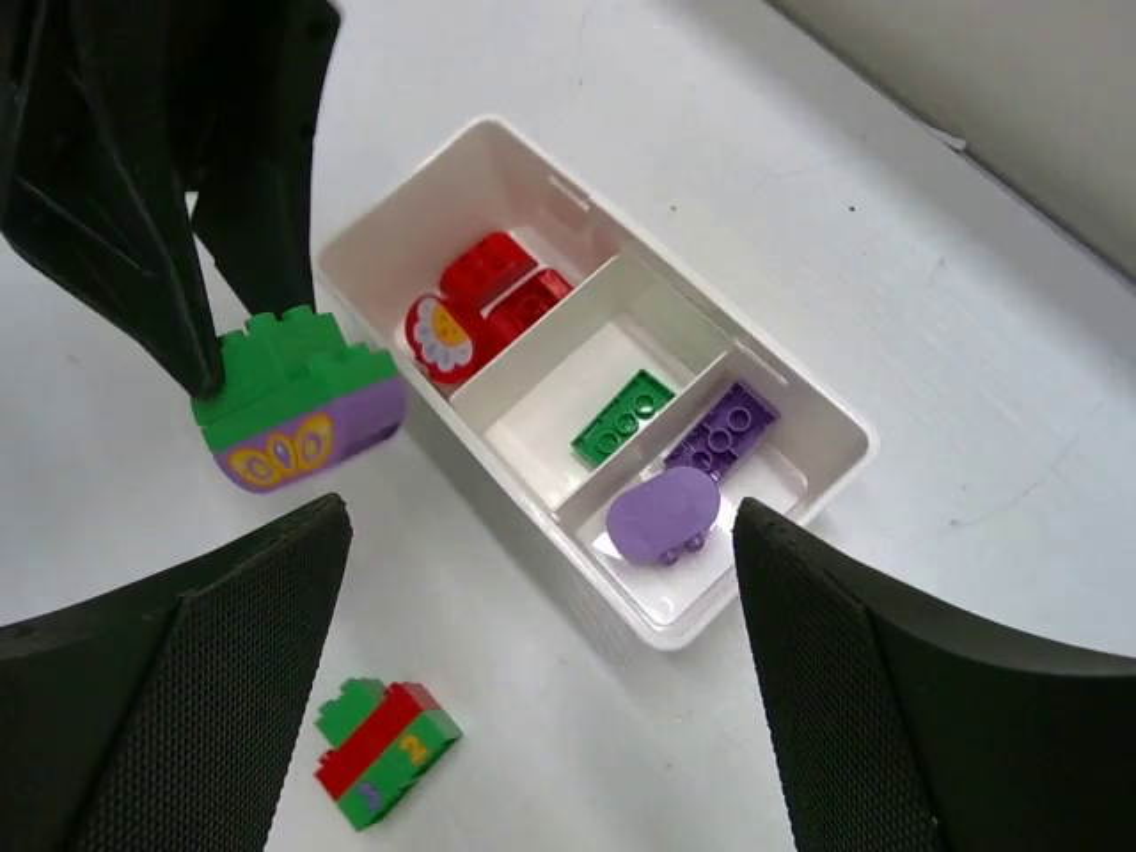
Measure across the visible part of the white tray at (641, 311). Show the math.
Actual size ≈ 14.1 cm
Edge pixels: (485, 466), (683, 268)
Size in pixels = sqrt((683 - 485)^2 + (466 - 268)^2) = 280 px
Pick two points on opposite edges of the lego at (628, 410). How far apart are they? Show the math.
Actual size ≈ 6.5 cm
Edge pixels: (582, 457), (657, 382)
Size in pixels = sqrt((657 - 582)^2 + (457 - 382)^2) = 106 px
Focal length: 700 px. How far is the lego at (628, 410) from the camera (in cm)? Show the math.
Distance from the camera = focal length * actual size / size in pixels = 700 * 6.5 / 106 = 42.9 cm
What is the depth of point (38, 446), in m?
0.490
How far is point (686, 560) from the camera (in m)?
0.394
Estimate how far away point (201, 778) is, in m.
0.092
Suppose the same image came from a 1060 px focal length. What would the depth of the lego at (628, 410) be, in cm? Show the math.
Distance from the camera = focal length * actual size / size in pixels = 1060 * 6.5 / 106 = 65.0 cm
